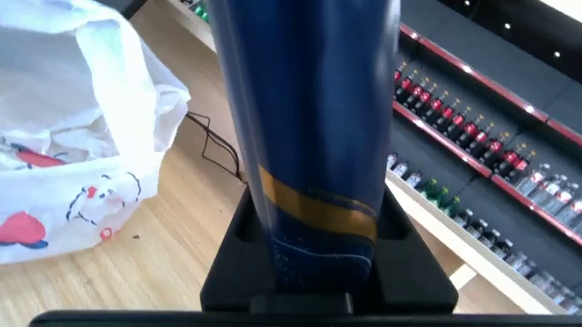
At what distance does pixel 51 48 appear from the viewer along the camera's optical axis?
0.350m

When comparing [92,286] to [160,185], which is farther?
[160,185]

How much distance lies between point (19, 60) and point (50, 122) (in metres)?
0.090

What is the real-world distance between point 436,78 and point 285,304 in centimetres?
191.9

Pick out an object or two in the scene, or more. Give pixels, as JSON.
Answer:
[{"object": "tube", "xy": [305, 92]}]

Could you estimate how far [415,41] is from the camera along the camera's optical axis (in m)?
1.726

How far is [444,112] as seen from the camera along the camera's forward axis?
1.649 meters

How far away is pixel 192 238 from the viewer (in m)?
0.342

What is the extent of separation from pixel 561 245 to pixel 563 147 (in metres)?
0.513

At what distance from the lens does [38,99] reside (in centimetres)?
36.2

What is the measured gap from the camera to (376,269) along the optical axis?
7.1cm

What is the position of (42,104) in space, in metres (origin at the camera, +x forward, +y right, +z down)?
(0.360, -0.304, -0.076)

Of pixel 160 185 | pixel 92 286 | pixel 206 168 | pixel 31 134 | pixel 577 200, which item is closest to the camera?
pixel 92 286

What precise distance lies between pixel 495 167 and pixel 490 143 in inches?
5.03

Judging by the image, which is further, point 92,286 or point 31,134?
point 31,134

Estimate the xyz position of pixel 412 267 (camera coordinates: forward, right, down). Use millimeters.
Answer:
(71, 29, 24)

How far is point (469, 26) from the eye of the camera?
1.684 metres

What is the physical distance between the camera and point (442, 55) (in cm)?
165.2
